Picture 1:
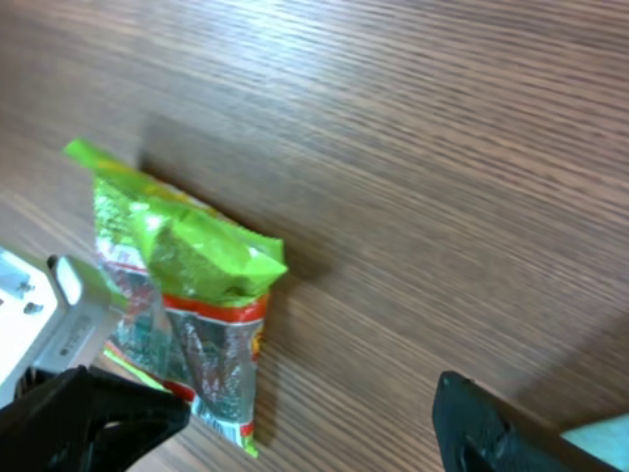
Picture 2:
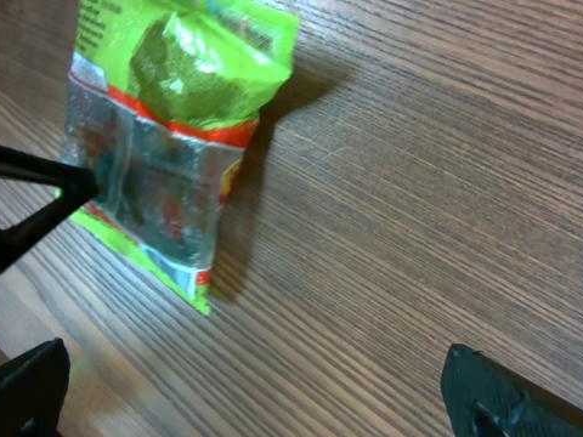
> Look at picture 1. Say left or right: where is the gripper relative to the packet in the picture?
Right
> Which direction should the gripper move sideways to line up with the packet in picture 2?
Left
